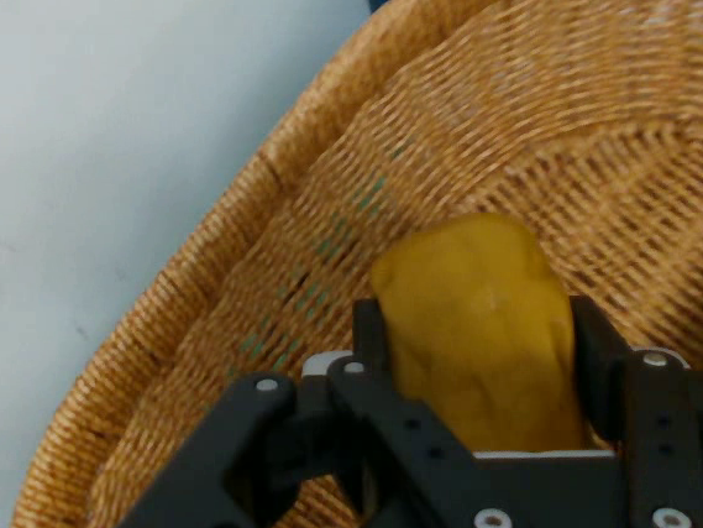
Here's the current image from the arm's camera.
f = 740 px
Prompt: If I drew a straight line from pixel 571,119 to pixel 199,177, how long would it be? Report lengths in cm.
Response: 22.3 centimetres.

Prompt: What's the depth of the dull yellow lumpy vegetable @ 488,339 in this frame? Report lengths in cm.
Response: 16.6 centimetres.

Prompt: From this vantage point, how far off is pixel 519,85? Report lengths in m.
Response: 0.275 metres.

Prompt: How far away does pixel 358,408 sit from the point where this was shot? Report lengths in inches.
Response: 5.0 inches.

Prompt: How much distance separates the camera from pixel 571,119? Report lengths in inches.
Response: 11.1 inches.

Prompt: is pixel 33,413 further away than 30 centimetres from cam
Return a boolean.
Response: True

